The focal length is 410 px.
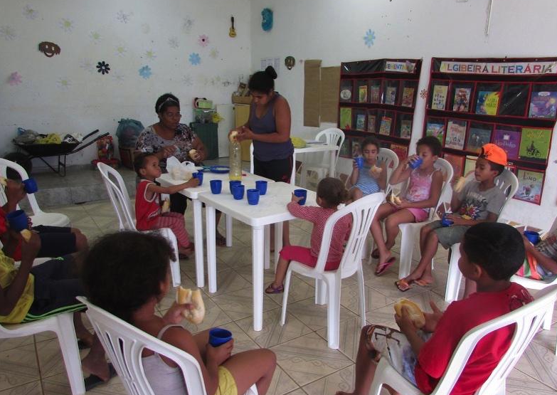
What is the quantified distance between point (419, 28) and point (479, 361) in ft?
12.1

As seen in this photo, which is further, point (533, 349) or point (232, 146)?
point (232, 146)

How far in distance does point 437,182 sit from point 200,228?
1723 millimetres

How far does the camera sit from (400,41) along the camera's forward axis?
4.31m

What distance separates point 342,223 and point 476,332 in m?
1.09

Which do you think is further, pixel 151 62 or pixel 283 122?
pixel 151 62

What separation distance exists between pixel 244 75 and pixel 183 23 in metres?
1.27

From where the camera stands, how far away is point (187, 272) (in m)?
3.06

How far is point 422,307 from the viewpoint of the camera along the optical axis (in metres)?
2.64

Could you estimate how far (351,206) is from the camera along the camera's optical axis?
6.58 feet

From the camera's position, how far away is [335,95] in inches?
206

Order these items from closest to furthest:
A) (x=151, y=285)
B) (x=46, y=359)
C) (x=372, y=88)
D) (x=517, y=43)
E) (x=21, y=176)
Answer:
(x=151, y=285) < (x=46, y=359) < (x=21, y=176) < (x=517, y=43) < (x=372, y=88)

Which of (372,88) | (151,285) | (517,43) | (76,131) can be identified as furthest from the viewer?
(76,131)

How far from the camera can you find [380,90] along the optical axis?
4600 millimetres

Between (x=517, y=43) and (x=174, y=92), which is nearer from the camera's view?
(x=517, y=43)

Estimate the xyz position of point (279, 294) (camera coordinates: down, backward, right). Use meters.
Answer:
(0.64, -2.71, 0.01)

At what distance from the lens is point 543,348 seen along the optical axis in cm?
221

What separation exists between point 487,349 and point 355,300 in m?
1.47

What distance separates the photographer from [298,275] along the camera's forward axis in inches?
118

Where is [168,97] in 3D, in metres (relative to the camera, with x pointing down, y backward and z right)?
(-0.77, -3.15, -0.85)

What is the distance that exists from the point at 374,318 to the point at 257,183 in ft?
3.54

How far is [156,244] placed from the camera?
1.16 m

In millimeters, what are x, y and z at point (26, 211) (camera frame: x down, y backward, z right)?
(144, -4331, -2685)
